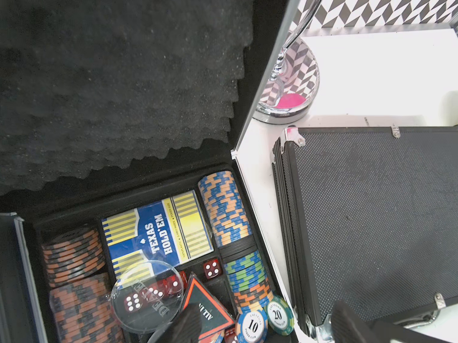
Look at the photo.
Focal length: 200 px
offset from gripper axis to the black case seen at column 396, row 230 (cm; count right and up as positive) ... [17, -6]
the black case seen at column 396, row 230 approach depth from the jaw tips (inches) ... 5
